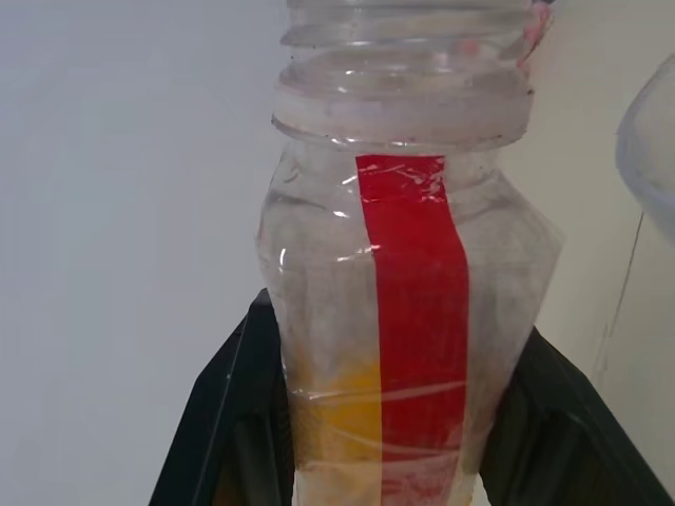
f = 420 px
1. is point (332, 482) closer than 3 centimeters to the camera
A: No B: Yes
A
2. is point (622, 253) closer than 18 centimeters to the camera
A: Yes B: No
B
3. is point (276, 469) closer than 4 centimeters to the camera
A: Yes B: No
B
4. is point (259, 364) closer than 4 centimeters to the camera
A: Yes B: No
B
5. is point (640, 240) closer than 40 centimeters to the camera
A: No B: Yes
B
